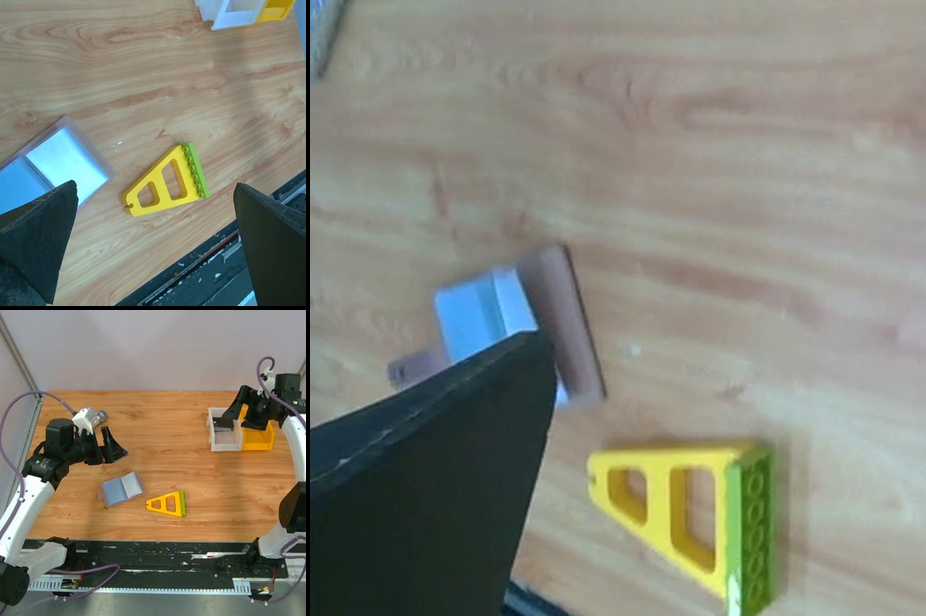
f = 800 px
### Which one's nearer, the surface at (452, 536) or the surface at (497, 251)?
the surface at (452, 536)

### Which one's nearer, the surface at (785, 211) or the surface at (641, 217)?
the surface at (785, 211)

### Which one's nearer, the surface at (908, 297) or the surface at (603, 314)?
the surface at (908, 297)

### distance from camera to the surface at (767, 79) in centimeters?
40.2 cm

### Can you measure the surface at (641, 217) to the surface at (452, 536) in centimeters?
37.9 cm

